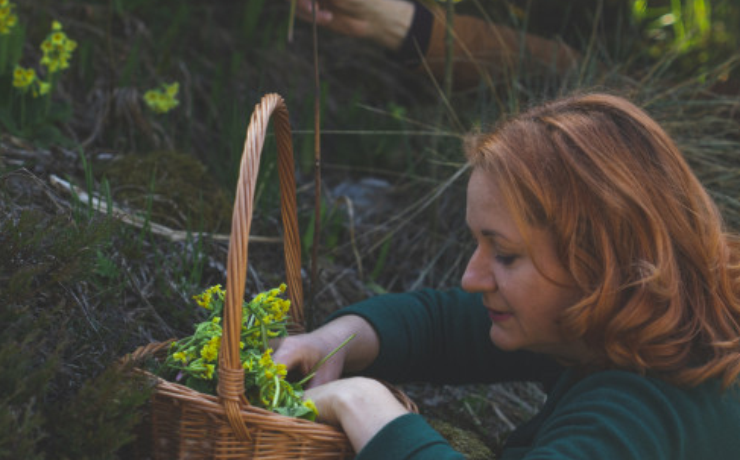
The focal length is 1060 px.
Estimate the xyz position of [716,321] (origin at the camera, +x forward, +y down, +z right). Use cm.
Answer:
(172, 15, 57)

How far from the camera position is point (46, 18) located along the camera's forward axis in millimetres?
3230

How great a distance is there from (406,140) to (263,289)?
796mm

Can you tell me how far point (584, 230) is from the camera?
170 cm

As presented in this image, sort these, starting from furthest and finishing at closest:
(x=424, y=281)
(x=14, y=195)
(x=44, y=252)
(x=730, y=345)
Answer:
(x=424, y=281) → (x=14, y=195) → (x=44, y=252) → (x=730, y=345)

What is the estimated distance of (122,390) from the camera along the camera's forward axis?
1665mm

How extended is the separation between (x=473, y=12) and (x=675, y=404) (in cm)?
267

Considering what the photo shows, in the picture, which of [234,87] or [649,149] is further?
[234,87]

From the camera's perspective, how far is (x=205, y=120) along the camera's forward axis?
345cm

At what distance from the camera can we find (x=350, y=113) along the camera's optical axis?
3.45 m

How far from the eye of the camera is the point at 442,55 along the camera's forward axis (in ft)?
10.6

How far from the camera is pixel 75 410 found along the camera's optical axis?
1655 mm

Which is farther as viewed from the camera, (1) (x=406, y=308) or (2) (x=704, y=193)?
(1) (x=406, y=308)

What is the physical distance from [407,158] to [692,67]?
1.14 metres

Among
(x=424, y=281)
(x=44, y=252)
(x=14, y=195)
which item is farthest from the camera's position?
(x=424, y=281)

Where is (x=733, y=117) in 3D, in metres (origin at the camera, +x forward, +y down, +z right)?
(3.22, -0.35, 1.12)

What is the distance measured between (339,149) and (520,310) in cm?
180

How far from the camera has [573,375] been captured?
1876 mm

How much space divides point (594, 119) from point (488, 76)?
1.32 meters

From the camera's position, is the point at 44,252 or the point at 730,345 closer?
the point at 730,345

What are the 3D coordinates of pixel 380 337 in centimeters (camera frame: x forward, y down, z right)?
(208, 21, 2)

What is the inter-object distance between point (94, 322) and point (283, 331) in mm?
410

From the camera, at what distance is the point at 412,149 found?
11.6 ft
